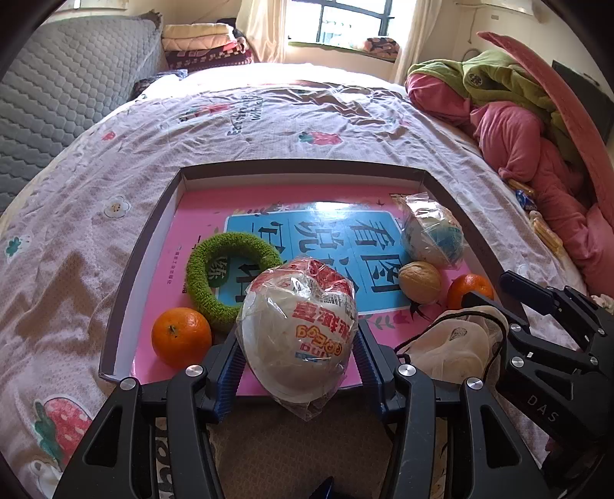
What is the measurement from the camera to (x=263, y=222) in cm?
21.3

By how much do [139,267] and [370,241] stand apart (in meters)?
0.19

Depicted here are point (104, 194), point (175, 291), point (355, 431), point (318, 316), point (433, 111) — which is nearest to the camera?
point (318, 316)

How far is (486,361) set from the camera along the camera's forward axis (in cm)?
7.5

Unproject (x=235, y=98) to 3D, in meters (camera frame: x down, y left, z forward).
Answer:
(-0.401, 0.167, 0.460)

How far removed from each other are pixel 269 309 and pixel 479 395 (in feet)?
0.28

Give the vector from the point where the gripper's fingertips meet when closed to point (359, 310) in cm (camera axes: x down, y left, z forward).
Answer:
(-0.2, -3.9, 2.9)

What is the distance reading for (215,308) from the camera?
136 millimetres

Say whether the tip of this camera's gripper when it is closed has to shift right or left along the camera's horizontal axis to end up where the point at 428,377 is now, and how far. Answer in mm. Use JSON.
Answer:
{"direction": "right", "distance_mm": 45}

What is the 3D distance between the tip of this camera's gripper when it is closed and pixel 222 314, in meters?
0.05

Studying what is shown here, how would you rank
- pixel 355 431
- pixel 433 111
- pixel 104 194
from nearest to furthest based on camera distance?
1. pixel 355 431
2. pixel 104 194
3. pixel 433 111

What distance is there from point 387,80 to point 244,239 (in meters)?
3.08

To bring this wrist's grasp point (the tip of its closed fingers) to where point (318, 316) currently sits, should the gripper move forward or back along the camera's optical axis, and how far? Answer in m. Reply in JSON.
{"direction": "back", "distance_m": 0.046}

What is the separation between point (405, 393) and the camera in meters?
0.07

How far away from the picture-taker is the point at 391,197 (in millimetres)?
255

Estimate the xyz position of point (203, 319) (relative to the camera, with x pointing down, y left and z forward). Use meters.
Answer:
(0.033, 0.058, 0.127)

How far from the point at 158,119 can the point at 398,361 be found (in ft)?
1.87

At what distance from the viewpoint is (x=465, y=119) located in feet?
1.88

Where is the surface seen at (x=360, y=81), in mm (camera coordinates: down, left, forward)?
(-811, -255, 806)

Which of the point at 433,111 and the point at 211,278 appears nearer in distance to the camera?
the point at 211,278

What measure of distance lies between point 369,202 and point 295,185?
0.08 m

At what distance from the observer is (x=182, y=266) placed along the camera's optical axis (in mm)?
175

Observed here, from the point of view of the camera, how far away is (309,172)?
9.89 inches

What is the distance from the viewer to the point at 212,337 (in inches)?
5.33

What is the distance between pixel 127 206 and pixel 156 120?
30.9 centimetres

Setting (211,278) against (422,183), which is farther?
(422,183)

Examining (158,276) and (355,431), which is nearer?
(355,431)
